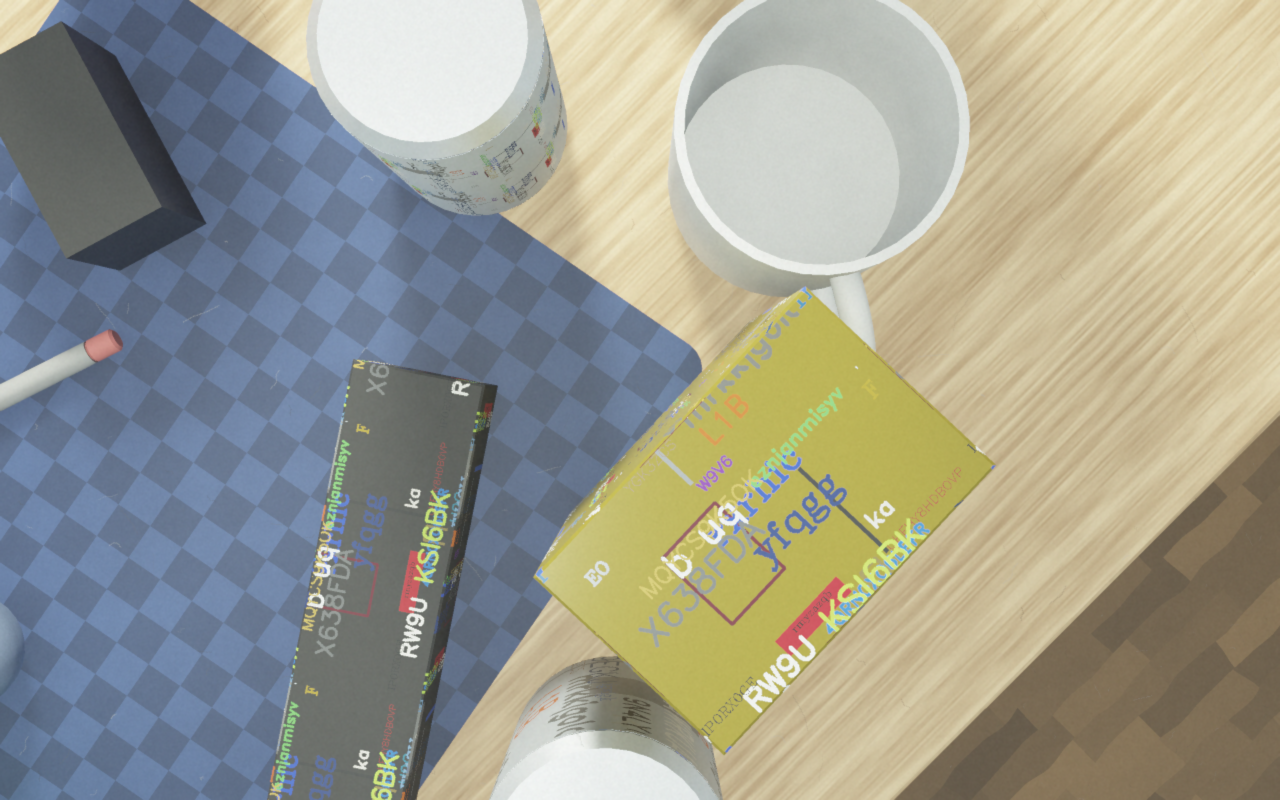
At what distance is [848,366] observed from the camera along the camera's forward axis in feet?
1.001

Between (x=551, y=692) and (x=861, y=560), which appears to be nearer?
(x=861, y=560)

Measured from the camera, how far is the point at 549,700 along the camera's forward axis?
1.392ft

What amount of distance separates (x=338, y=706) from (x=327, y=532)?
0.059m

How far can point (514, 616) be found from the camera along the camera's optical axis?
47.0 centimetres

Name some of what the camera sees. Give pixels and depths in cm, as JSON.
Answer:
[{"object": "block", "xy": [90, 151], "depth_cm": 42.5}, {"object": "mug", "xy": [815, 145], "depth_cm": 46.5}]

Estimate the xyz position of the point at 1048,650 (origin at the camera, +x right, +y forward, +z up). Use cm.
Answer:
(39.8, 123.2, -24.4)

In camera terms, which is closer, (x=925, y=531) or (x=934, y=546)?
(x=925, y=531)

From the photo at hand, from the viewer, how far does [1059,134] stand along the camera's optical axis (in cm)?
46.9

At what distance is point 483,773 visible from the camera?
1.547ft

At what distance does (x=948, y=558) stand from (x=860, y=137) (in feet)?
0.523

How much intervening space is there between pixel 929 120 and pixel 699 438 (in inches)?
6.58

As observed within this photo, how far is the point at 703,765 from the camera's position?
0.379 m

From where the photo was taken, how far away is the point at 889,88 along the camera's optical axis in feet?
1.435

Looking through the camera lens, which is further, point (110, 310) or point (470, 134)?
point (110, 310)

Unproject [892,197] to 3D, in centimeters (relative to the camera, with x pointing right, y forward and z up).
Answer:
(9.3, 46.6, 7.5)

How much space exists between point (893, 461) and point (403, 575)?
0.193m

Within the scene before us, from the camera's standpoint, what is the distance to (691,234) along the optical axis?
438 millimetres
